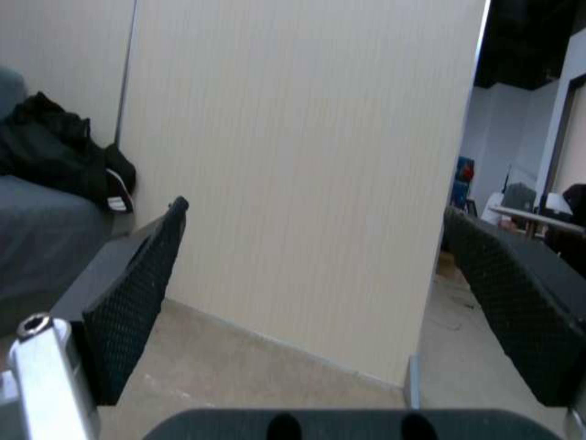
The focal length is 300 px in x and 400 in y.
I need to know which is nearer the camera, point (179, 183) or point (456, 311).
point (179, 183)
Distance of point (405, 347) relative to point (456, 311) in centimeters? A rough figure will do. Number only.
153
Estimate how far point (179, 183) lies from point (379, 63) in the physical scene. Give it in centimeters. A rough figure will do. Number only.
84
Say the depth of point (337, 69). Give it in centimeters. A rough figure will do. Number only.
108
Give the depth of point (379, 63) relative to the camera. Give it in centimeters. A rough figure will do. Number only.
106
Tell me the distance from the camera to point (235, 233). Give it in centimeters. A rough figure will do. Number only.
117
